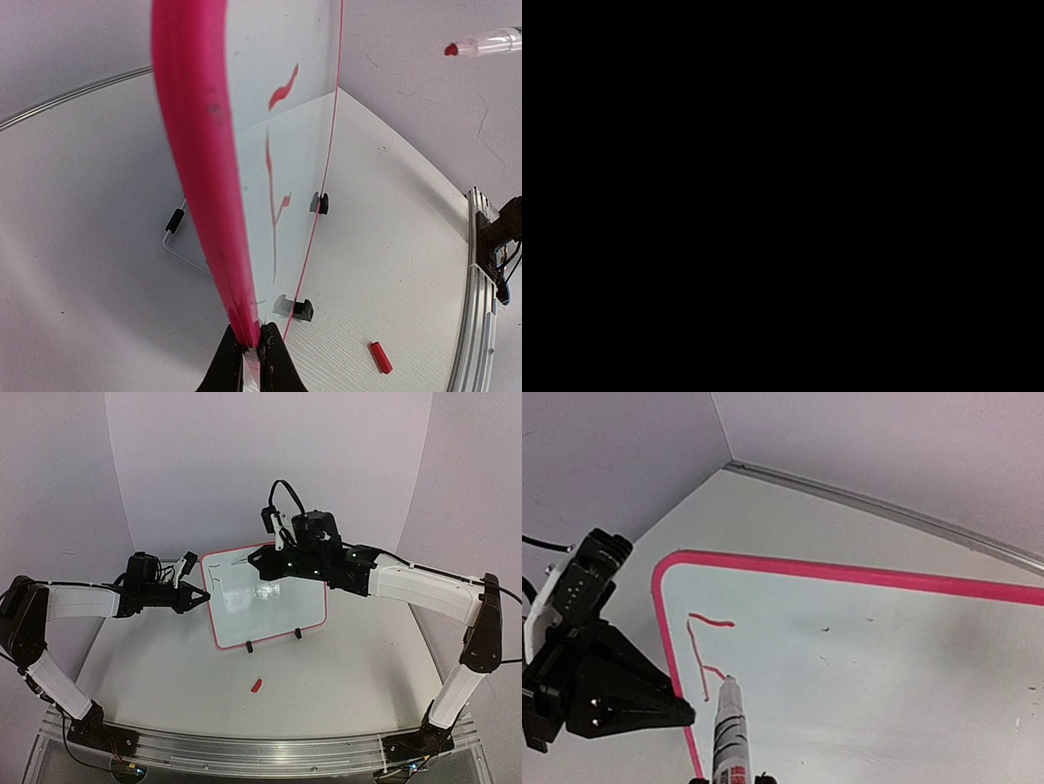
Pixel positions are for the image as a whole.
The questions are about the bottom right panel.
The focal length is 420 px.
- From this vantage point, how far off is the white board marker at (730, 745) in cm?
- roughly 11.2 centimeters
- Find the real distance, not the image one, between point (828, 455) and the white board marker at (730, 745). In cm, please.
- roughly 60.2 centimeters
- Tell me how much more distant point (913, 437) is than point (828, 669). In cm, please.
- roughly 32.0 centimeters
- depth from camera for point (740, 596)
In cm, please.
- roughly 20.7 centimeters
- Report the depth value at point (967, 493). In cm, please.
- roughly 53.0 centimeters
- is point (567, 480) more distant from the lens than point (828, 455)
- no
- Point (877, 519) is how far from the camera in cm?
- roughly 60.4 centimeters
